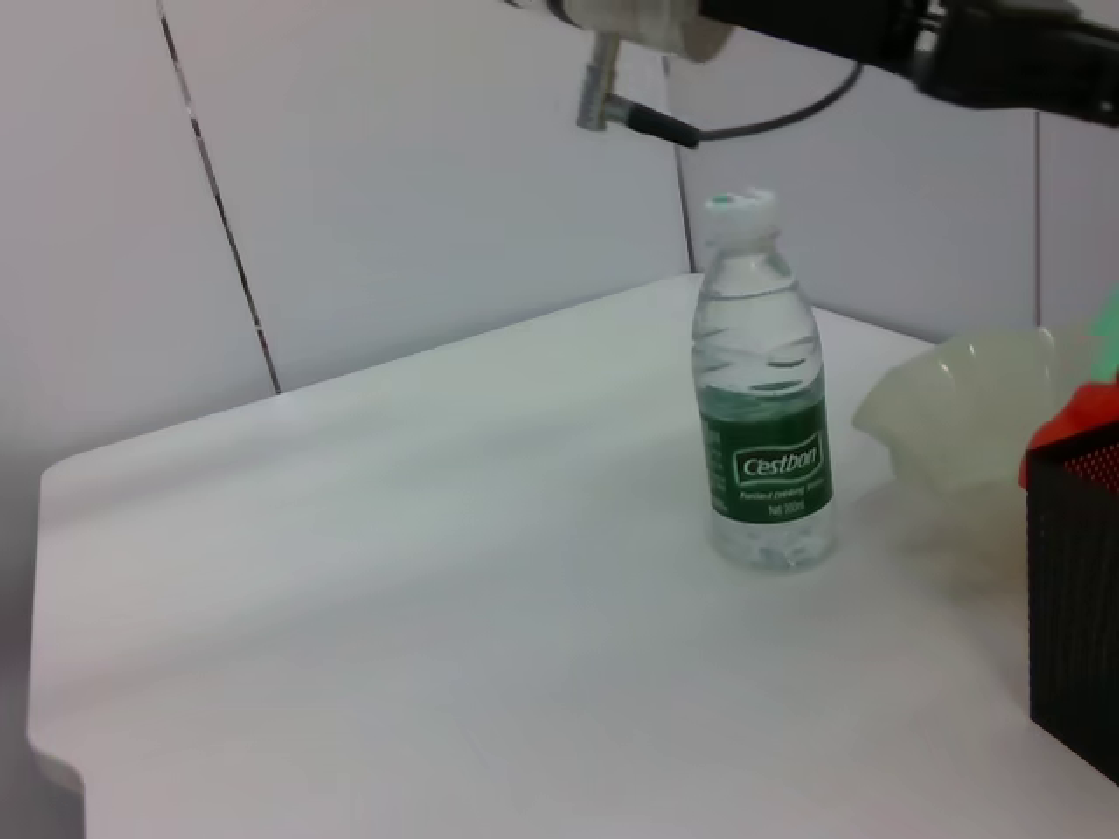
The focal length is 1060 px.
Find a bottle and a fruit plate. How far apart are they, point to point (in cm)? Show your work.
Bottle: pixel (759, 411), depth ≈ 47.6 cm
Fruit plate: pixel (967, 430), depth ≈ 57.0 cm
Offset in the image plane ≈ 12.8 cm
Depth offset = 57.0 − 47.6 = 9.4 cm
Total distance = √(offset in the image plane² + depth offset²) = √(12.8² + 9.4²) = 15.9 cm
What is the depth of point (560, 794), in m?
0.401
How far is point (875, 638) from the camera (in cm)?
45.6
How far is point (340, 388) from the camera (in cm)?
87.6
